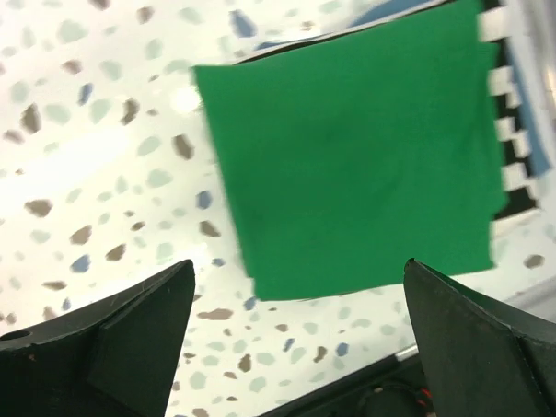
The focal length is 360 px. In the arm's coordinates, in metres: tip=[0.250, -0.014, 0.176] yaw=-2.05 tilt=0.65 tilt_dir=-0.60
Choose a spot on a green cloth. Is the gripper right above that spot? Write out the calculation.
Green cloth: at (359, 147)
Where the gripper would land: (286, 217)
Error right in the picture ≈ 0.050 m
Error up in the picture ≈ 0.046 m
Picture right, in the arm's axes = (cos(yaw), sin(yaw)) = (cos(-2.05), sin(-2.05)) = (-0.461, -0.887)
Picture up, in the arm's axes = (-sin(yaw), cos(yaw)) = (0.887, -0.461)
Move = error right × picture right + error up × picture up = 0.050 × (-0.461, -0.887) + 0.046 × (0.887, -0.461) = (0.018, -0.066) m
New position = tip + move = (0.250, -0.014) + (0.018, -0.066) = (0.268, -0.080) m
Length of the move = √(0.018² + (-0.066)²) = 0.068 m
Lined up (within 0.02 m)? 0.068 ≥ 0.02, so no
